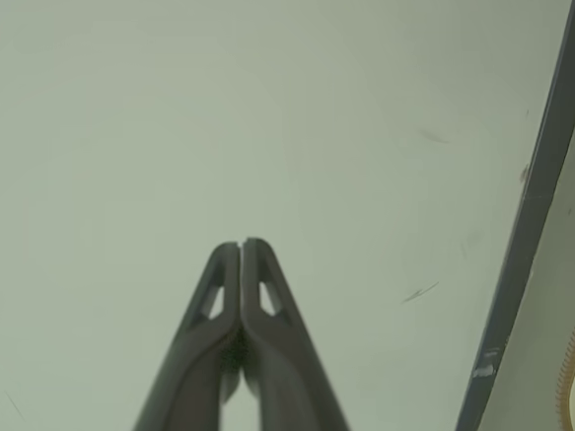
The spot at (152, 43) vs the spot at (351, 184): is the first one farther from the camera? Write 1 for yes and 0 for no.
0
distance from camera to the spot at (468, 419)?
95.4 centimeters.
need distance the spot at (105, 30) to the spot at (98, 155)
13.5 centimeters.
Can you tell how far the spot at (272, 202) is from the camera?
61.4 centimeters.
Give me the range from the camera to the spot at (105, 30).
46.5 centimeters.
